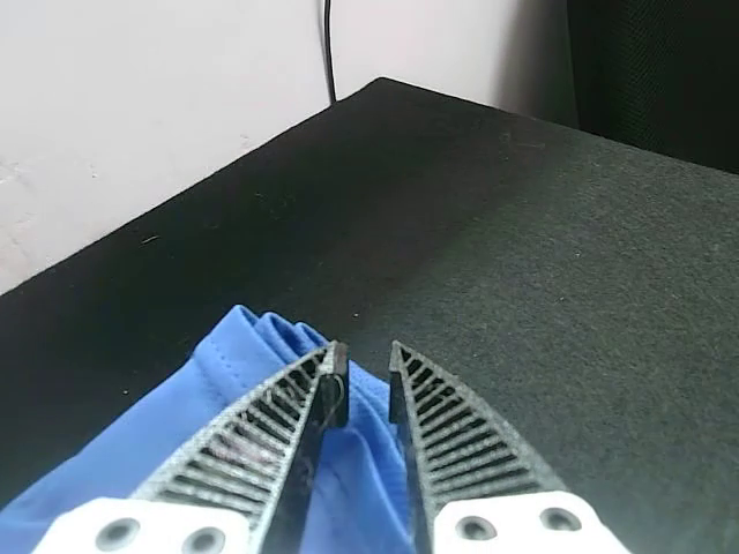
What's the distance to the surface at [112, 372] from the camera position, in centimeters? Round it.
22 centimeters
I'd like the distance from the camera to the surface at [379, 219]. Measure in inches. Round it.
10 inches
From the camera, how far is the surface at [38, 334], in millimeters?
250 millimeters
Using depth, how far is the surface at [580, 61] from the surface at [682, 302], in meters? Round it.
0.26 meters
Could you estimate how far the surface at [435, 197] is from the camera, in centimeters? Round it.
26 centimeters
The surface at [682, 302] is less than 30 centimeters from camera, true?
Yes
